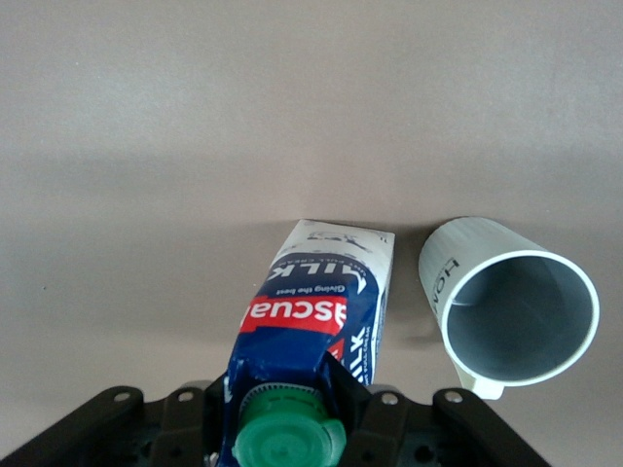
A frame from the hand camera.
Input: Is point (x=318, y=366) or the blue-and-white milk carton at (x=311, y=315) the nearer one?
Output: That's point (x=318, y=366).
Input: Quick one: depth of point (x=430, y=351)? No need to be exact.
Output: 320 mm from the camera.
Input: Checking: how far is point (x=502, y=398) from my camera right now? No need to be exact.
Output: Somewhere near 325 mm.
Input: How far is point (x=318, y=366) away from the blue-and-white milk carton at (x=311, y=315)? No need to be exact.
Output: I'd say 24 mm.
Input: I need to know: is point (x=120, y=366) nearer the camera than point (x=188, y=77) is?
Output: no
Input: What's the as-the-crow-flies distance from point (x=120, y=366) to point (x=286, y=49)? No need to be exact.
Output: Straight line: 317 mm.
